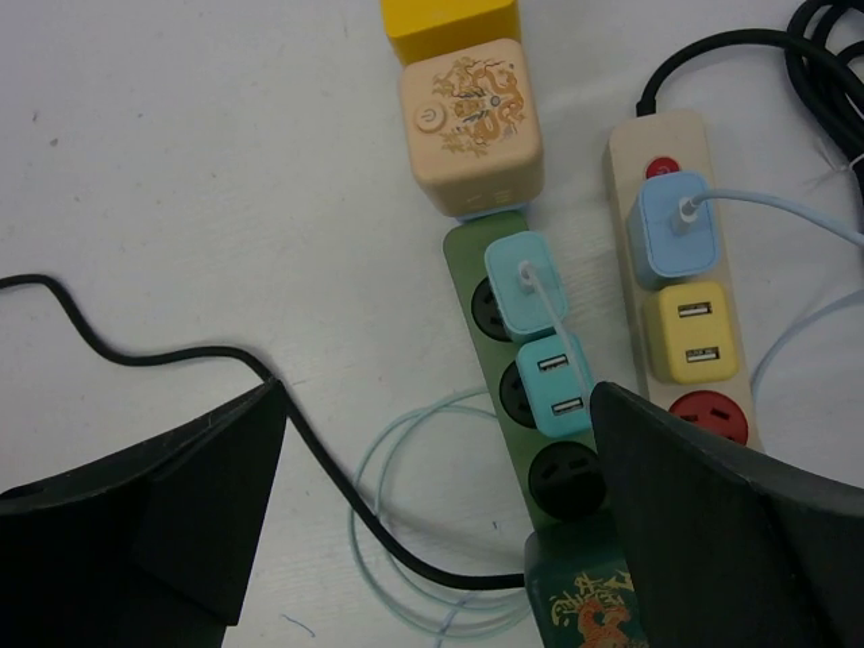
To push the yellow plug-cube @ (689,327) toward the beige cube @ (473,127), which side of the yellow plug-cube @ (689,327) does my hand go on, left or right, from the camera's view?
Right

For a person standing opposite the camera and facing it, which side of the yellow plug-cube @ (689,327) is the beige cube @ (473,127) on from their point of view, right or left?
Right

